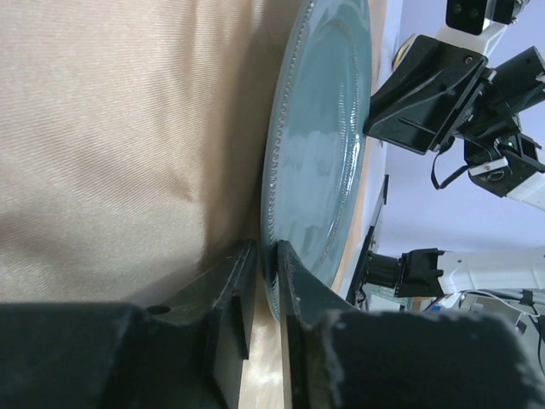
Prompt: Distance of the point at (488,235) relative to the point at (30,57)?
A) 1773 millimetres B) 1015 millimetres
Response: B

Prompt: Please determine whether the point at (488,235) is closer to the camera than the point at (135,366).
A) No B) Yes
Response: A

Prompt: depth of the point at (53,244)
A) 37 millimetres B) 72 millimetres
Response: B

